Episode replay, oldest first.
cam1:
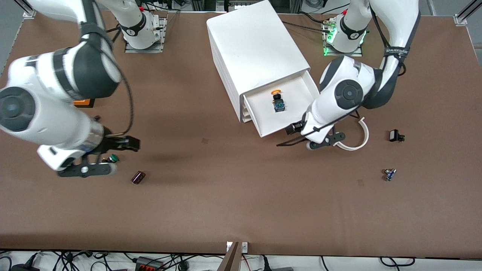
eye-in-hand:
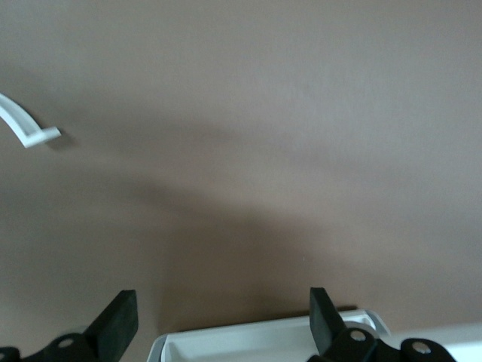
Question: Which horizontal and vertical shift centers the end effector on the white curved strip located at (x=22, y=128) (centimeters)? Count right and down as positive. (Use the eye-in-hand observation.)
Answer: [-20, -11]

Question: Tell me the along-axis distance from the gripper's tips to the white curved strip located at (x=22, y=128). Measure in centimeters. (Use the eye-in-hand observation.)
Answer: 12

